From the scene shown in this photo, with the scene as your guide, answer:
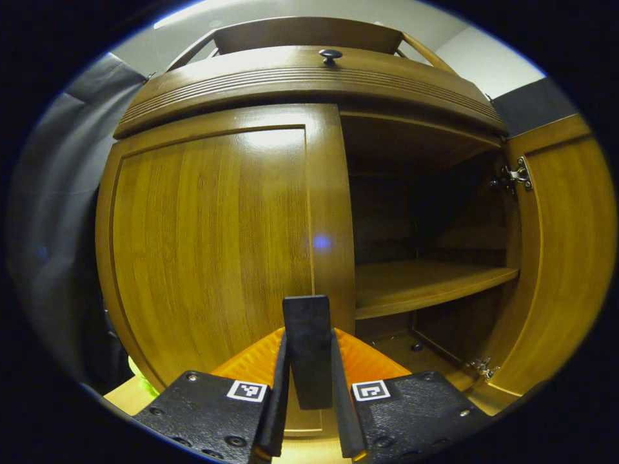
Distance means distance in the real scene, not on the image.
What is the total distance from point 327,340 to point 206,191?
0.523 ft

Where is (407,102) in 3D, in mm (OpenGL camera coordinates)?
(108, 163, -165)

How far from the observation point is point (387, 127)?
20.3 cm

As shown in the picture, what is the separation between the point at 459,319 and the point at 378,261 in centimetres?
28.0

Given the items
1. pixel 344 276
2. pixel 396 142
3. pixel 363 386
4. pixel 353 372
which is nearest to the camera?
pixel 363 386

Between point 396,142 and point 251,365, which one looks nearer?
point 251,365

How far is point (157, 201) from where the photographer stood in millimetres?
150

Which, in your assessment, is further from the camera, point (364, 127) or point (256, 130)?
point (364, 127)

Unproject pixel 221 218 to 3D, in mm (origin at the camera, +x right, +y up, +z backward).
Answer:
(-71, 13, -155)

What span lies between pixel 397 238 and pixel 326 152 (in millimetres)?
460

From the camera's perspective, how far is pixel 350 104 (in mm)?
172

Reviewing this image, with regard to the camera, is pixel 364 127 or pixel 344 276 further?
pixel 364 127

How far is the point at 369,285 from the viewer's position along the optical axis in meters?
0.256

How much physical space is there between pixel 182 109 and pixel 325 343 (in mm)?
277

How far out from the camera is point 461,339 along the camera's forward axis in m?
0.299

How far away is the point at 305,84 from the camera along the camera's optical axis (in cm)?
15.7

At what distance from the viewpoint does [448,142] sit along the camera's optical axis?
219 millimetres

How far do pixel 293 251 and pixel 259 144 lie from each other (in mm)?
106

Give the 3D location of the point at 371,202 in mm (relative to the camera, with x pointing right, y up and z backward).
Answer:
(170, 94, -541)

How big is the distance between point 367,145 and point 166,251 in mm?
290

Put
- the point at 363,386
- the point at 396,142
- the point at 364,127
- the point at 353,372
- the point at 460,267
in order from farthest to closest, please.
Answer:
the point at 460,267 > the point at 396,142 > the point at 364,127 > the point at 353,372 > the point at 363,386

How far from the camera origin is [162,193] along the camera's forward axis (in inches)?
5.95

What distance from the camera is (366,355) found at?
3.78 inches
